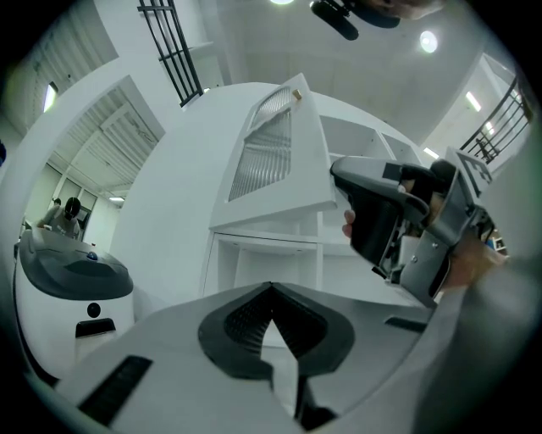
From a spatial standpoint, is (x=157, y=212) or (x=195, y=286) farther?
(x=157, y=212)

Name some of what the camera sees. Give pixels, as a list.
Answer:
- slatted panel [264,153]

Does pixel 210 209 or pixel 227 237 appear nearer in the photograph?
pixel 227 237

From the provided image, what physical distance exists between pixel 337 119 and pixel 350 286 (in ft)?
2.636

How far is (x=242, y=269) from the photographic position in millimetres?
508

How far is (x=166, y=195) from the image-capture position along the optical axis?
727mm

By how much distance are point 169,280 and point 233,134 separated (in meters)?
1.075

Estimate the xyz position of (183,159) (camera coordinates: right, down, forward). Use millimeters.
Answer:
(-682, -456, 839)

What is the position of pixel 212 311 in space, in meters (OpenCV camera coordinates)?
(-0.032, 0.051, 0.057)

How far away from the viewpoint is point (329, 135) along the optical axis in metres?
0.597

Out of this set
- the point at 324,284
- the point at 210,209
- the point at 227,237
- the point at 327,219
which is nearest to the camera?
the point at 227,237

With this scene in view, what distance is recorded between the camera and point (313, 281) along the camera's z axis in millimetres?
297

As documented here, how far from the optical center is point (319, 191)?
0.141m

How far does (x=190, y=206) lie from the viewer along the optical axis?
2.218 ft

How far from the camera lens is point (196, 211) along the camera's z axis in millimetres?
660

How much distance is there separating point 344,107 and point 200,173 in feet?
5.237

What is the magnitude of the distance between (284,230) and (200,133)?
115.1 cm

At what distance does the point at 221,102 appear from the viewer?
121.9 cm
